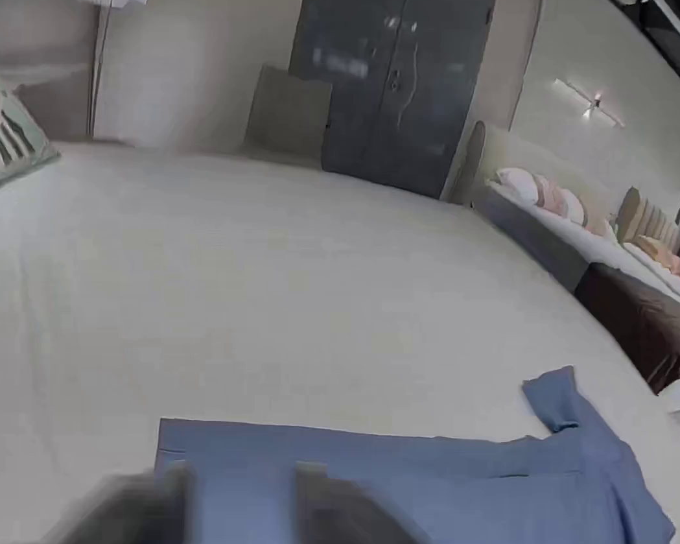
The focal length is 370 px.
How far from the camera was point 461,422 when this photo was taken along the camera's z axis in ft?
1.26

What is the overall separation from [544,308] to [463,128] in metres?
2.52

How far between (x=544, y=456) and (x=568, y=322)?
50.4 centimetres

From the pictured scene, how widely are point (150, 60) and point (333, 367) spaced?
257.2cm

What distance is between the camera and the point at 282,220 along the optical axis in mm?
728

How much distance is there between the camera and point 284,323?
437mm

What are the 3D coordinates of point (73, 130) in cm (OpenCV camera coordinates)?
(-159.8, -96.3, 179.3)

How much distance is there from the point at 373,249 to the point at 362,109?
226.8cm

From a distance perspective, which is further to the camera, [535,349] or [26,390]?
[535,349]

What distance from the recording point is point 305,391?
1.153ft

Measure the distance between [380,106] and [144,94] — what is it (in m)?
1.72

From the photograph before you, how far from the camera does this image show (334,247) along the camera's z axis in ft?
2.24

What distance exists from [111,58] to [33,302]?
2.50m

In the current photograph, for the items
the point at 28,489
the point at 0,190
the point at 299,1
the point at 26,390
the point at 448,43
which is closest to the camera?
the point at 28,489

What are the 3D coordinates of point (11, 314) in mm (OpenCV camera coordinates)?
(-354, 39, 289)

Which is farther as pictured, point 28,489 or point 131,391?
point 131,391

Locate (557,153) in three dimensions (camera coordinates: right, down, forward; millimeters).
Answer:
(2108, -1130, 3100)

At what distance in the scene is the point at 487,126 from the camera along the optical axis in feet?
9.02

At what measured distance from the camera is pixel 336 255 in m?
0.65

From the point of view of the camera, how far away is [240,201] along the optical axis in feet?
2.51

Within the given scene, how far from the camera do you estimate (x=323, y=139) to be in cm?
177.7

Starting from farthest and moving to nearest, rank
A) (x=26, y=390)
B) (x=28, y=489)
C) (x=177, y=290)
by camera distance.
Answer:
(x=177, y=290) > (x=26, y=390) > (x=28, y=489)

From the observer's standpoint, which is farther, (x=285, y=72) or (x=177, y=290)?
(x=285, y=72)
